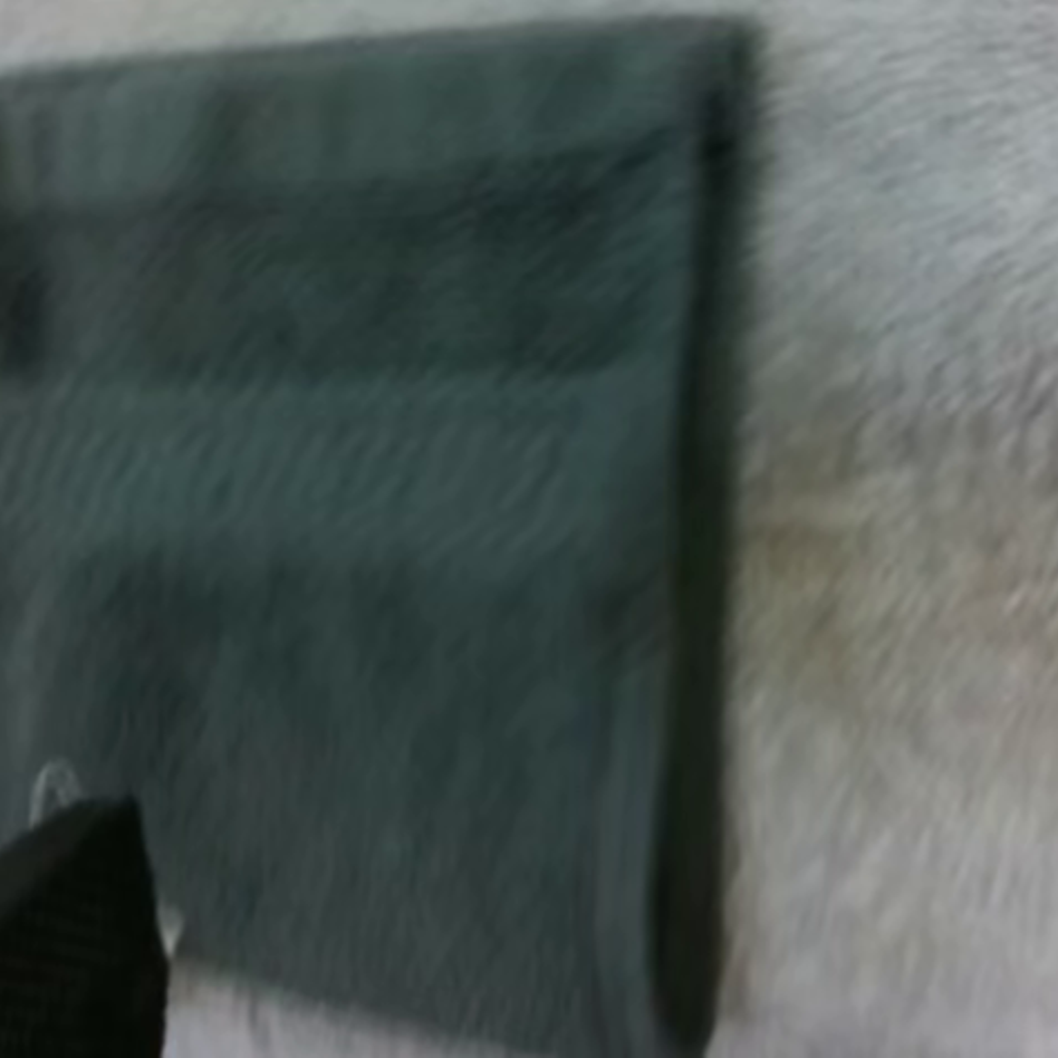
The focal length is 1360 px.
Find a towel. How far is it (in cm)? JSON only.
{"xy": [293, 378], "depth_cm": 21.5}
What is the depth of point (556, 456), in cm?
19.3
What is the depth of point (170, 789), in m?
0.24
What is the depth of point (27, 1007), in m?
0.08
